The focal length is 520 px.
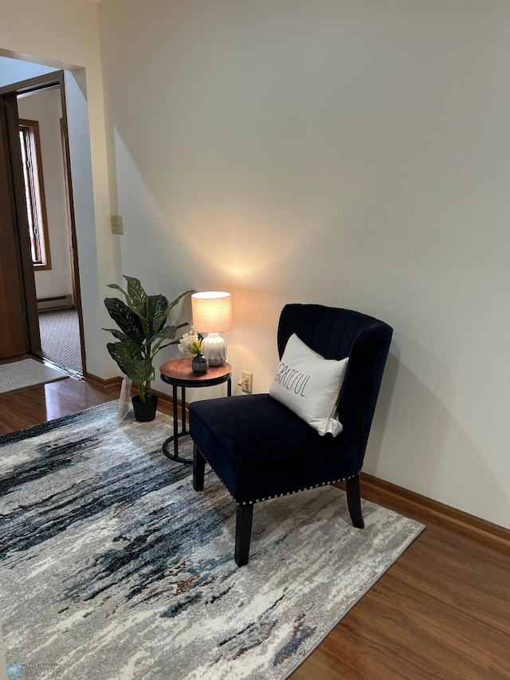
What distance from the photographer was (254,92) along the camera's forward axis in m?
2.65

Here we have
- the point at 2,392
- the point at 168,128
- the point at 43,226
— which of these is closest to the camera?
the point at 168,128

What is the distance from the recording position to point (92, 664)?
5.14ft

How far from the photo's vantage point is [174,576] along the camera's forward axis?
75.9 inches

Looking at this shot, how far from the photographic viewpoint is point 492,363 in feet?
6.82

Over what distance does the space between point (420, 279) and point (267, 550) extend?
4.20 feet

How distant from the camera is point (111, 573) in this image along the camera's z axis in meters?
1.94

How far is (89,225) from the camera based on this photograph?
11.8ft

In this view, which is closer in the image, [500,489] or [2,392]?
[500,489]

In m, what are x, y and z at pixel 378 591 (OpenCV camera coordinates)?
(0.44, 0.91, 1.88)

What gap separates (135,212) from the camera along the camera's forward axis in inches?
136

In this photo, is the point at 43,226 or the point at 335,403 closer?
the point at 335,403

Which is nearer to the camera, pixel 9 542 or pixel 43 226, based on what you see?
pixel 9 542

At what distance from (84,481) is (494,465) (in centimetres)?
187

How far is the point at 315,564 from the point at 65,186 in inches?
221

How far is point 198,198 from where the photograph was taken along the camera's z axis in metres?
3.05

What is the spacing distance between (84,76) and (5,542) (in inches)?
111

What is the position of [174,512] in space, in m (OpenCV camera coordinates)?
(-0.35, 0.76, 2.31)

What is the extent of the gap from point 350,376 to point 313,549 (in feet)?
2.32

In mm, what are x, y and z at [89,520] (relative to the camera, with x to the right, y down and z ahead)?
(-715, 778, 2256)

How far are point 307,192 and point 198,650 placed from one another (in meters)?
1.95

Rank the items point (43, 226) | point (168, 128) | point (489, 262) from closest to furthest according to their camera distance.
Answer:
point (489, 262)
point (168, 128)
point (43, 226)

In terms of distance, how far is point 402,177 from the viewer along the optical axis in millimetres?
2197
